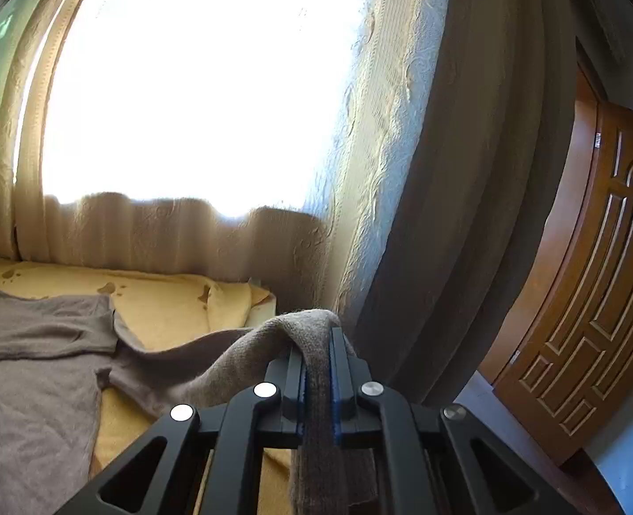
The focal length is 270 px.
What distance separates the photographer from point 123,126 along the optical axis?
0.340m

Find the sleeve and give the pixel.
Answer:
(234,355)

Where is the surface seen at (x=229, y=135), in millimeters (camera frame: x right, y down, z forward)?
(-149, -210, 418)

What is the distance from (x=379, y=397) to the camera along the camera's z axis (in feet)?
0.229

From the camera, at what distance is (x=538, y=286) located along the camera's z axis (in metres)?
1.167

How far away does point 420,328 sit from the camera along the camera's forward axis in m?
0.627

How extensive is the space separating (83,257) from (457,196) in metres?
0.766

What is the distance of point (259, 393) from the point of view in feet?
0.238

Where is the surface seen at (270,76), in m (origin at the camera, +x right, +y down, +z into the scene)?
(-0.077, -0.308, 0.383)

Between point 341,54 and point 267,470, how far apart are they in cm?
62.7

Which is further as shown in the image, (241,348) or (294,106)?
(294,106)

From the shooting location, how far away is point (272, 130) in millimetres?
437

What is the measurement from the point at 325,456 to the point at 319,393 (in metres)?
0.026

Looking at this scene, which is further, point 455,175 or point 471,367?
point 471,367

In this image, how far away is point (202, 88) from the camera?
35.9cm

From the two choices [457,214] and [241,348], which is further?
[457,214]

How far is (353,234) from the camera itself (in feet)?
1.427

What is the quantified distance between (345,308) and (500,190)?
1.384 feet
